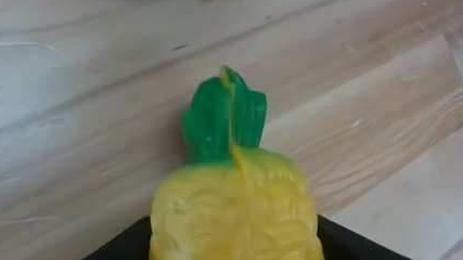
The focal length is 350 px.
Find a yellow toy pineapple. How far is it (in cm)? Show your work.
Position in the image: (234, 256)
Edges: (151, 213), (316, 213)
Apparent span = 316 - 151 = 165 px
True span ≈ 4.0 cm
Distance = focal length × true span / apparent span = 350 × 4.0 / 165 = 8.5 cm
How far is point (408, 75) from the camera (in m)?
0.157
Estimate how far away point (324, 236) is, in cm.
9.0
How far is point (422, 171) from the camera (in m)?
0.155
